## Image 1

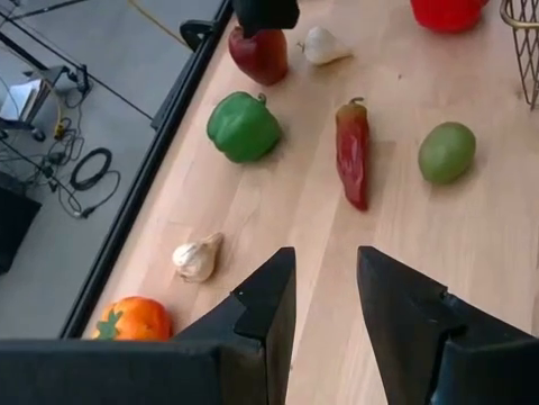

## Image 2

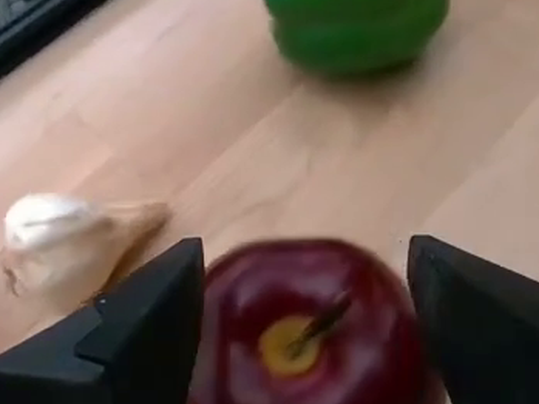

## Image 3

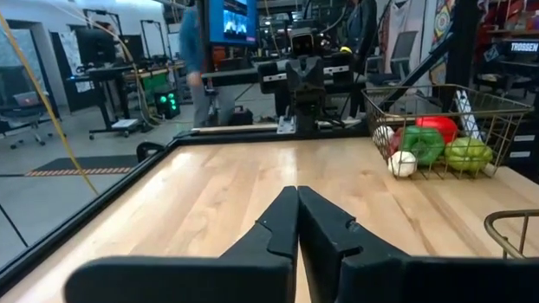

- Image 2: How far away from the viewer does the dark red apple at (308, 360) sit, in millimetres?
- roughly 110 millimetres
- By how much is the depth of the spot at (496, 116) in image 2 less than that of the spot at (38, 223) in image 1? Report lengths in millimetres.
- 2026 millimetres
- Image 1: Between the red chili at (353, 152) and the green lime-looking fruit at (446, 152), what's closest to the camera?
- the green lime-looking fruit
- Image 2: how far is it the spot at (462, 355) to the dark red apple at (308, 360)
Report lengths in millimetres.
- roughly 36 millimetres
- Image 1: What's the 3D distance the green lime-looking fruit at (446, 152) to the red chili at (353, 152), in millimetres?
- roughly 93 millimetres
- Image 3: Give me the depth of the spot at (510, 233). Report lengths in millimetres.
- roughly 341 millimetres
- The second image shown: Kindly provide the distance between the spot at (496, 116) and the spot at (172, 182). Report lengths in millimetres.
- roughly 153 millimetres
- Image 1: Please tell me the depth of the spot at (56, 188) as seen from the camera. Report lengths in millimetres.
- roughly 2330 millimetres
